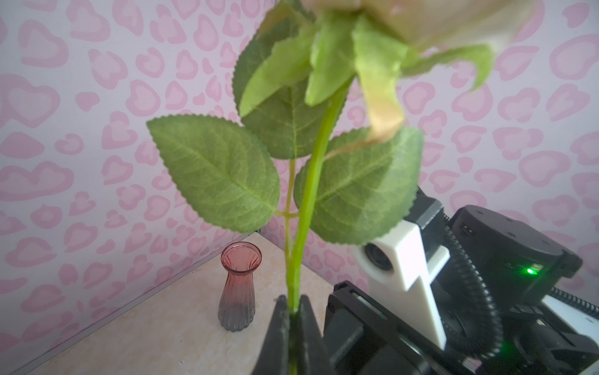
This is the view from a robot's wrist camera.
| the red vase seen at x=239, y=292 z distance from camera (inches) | 20.7 |
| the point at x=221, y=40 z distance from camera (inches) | 22.5 |
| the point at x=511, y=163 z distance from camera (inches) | 18.5 |
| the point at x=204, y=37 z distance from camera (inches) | 21.1 |
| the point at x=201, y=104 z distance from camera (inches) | 23.2 |
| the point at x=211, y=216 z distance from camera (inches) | 3.1 |
